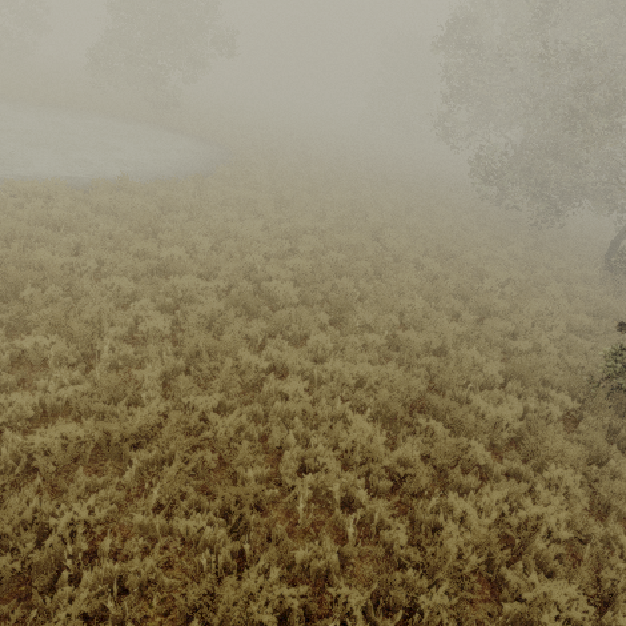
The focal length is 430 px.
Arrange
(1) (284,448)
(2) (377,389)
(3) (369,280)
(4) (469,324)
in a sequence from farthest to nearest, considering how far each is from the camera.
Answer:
(3) (369,280)
(4) (469,324)
(2) (377,389)
(1) (284,448)

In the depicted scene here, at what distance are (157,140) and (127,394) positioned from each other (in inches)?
814

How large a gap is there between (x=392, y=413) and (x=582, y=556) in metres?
3.20

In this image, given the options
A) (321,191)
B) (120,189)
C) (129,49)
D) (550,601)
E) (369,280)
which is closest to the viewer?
(550,601)

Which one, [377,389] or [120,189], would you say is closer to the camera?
[377,389]

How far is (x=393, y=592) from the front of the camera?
4708 mm

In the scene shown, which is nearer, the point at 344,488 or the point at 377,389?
the point at 344,488

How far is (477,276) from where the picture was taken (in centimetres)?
1428

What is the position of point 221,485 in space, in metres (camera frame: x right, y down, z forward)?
(-1.11, 2.15, 5.81)

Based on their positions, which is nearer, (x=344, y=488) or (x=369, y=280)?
(x=344, y=488)

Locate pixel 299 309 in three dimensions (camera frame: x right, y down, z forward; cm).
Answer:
(-26, -11, 929)

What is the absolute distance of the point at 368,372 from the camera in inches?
320

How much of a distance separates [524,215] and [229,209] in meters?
19.6

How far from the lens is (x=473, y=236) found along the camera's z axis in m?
18.6

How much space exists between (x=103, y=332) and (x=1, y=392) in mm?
1748

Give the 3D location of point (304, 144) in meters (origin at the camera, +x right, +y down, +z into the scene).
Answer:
(-0.57, -13.06, 31.99)

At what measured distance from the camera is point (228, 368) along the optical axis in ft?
22.7

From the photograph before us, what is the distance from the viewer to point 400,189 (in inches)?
954

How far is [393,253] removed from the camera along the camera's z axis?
46.2ft

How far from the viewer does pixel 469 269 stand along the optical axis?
14.4m

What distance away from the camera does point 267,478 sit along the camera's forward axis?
6067mm
